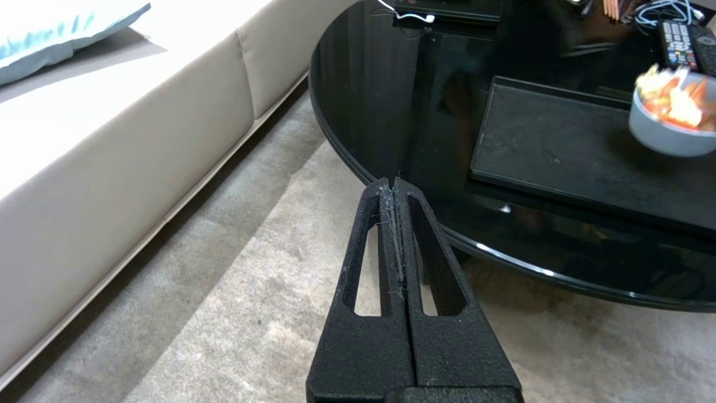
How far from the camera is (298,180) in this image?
45.41 inches

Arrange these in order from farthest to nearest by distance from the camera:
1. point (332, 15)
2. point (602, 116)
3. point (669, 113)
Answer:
point (332, 15), point (602, 116), point (669, 113)

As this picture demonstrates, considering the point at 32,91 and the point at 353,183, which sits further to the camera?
the point at 353,183

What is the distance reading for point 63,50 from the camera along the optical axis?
0.703m

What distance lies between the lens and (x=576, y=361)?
792 mm

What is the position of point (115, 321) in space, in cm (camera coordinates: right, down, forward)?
(-51.7, 25.6, 84.3)

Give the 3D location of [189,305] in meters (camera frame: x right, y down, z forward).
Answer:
(-0.371, 0.228, 0.872)

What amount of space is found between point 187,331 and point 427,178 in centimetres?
61.8

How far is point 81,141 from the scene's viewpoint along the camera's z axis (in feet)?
2.024

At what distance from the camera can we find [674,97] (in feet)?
1.644

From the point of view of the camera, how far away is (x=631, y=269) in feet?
1.410

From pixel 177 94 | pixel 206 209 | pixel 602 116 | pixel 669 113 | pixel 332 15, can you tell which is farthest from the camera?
pixel 332 15

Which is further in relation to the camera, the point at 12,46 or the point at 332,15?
the point at 332,15

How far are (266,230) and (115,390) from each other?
45.8 centimetres

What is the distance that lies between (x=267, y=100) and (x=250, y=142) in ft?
0.568

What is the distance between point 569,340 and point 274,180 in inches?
32.71

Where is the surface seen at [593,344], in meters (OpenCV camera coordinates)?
(0.485, 0.295, 0.816)

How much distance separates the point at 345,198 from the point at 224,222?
0.325 metres

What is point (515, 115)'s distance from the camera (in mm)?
616

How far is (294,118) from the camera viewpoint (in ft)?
4.438

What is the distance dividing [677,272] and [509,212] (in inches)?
7.15

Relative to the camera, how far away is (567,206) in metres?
0.495

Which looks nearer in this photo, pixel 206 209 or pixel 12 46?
pixel 12 46
